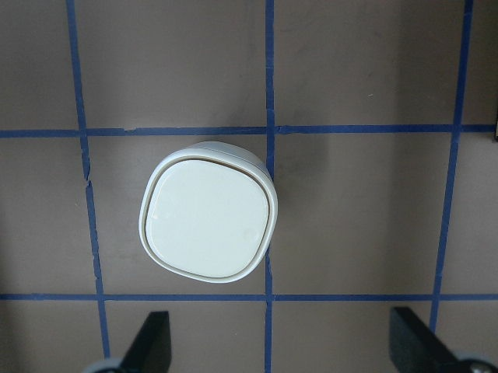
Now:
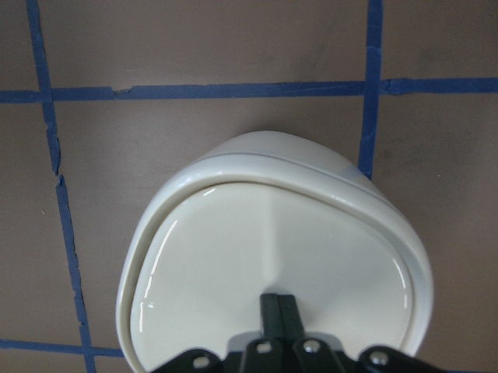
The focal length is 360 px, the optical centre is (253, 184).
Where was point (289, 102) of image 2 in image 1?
[226, 138]
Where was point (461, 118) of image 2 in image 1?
[318, 146]
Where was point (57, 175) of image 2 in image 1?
[87, 180]
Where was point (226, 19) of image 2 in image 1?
[191, 93]
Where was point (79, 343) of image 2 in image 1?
[95, 292]
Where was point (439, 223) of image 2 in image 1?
[312, 204]
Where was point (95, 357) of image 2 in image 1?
[105, 301]
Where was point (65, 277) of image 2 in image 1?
[88, 247]
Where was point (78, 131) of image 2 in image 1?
[102, 154]
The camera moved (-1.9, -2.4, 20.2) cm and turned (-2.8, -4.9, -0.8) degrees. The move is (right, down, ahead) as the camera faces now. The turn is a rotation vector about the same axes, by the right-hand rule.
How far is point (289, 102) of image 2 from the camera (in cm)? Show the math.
In image 1: (226, 138)
Lens distortion: small
With the camera's turn undone = (226, 138) rotated by (2.8, 4.9, 0.8) degrees = (258, 120)
Shift in x = 258 - 289 = -31 px
Pixels from centre = 258 - 253 = 5 px
Depth = (focal length * move right - pixels from centre * move ahead) / shift = (360 * (-1.9) - 5 * 20.2) / (-31) = (-684 - 101) / (-31) = -785 / (-31) = 25.3 cm
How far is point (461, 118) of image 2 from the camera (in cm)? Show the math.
In image 1: (318, 146)
Lens distortion: small
With the camera's turn undone = (318, 146) rotated by (2.8, 4.9, 0.8) degrees = (352, 128)
Shift in x = 352 - 461 = -109 px
Pixels from centre = 352 - 253 = 99 px
Depth = (focal length * move right - pixels from centre * move ahead) / shift = (360 * (-1.9) - 99 * 20.2) / (-109) = (-684 - 1999.8) / (-109) = -2683.8 / (-109) = 24.6 cm
